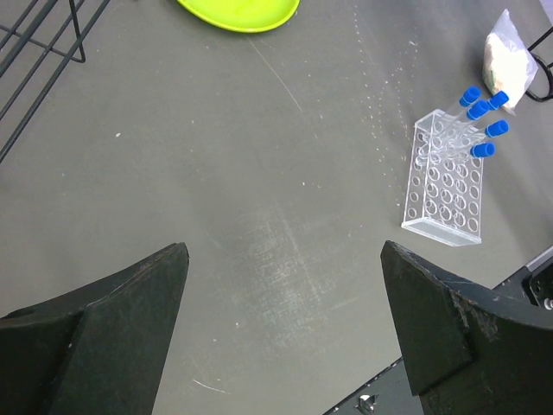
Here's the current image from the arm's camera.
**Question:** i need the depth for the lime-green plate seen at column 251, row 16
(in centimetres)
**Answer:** About 34.2 centimetres.

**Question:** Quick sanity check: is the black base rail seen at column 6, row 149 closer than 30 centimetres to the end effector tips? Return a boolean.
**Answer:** True

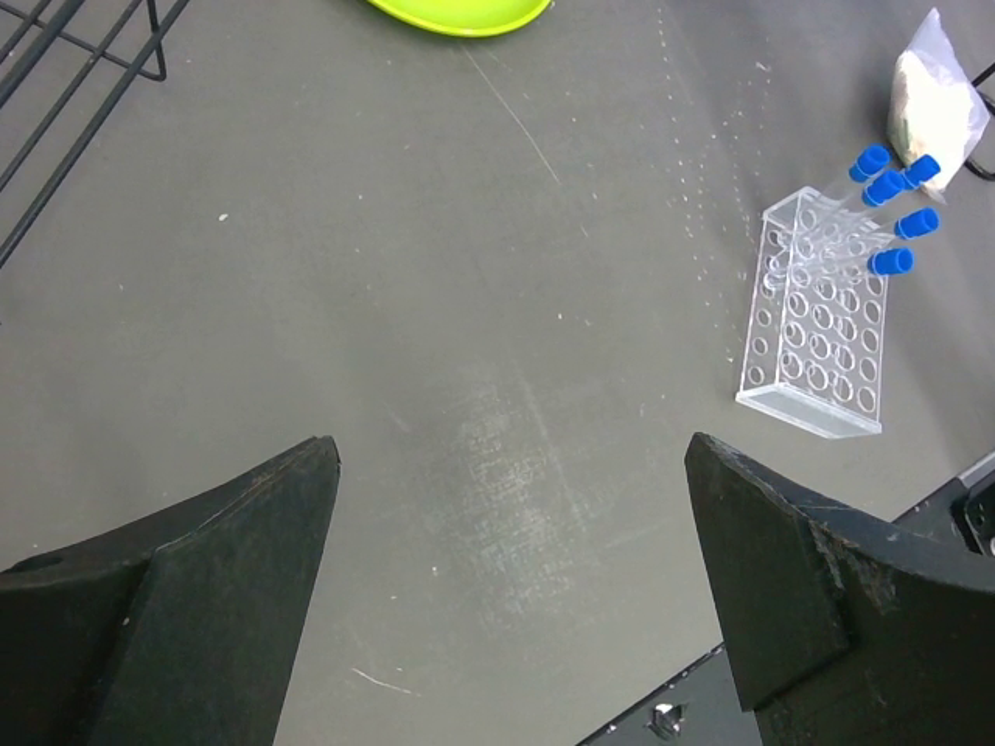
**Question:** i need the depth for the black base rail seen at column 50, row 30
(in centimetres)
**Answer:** About 24.8 centimetres.

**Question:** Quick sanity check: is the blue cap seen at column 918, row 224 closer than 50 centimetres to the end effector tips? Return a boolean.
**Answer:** True

